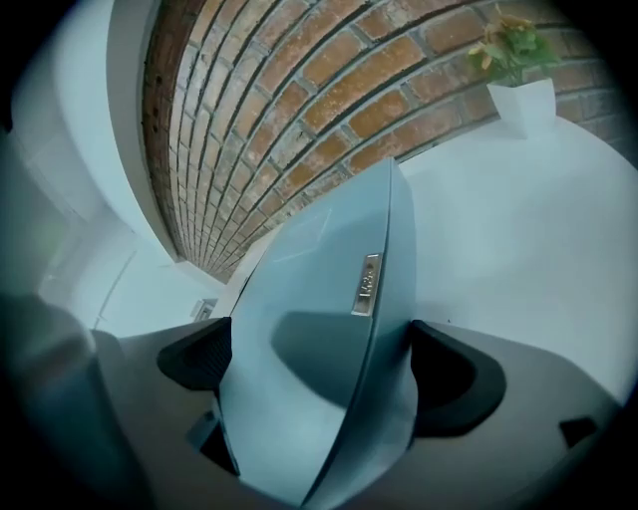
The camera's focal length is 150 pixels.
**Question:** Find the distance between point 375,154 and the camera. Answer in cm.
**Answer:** It's roughly 24.8 cm from the lens.

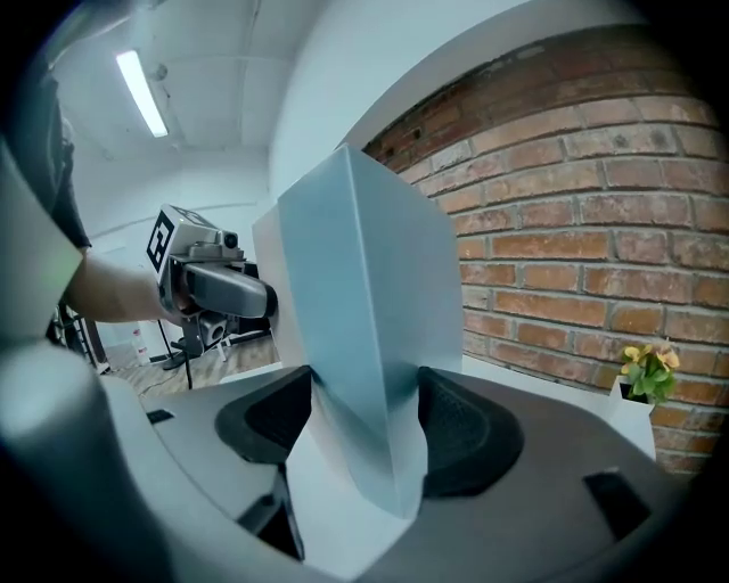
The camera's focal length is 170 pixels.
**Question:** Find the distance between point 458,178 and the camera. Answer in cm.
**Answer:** It's roughly 34.0 cm from the lens.

